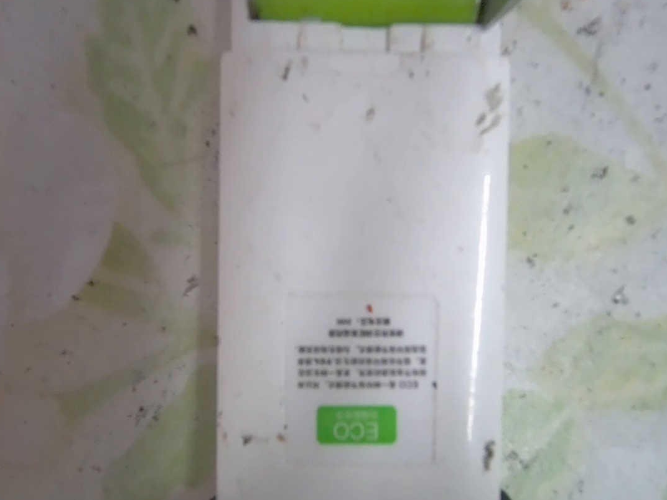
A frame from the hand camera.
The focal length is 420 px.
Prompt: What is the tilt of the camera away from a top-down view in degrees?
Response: roughly 5 degrees

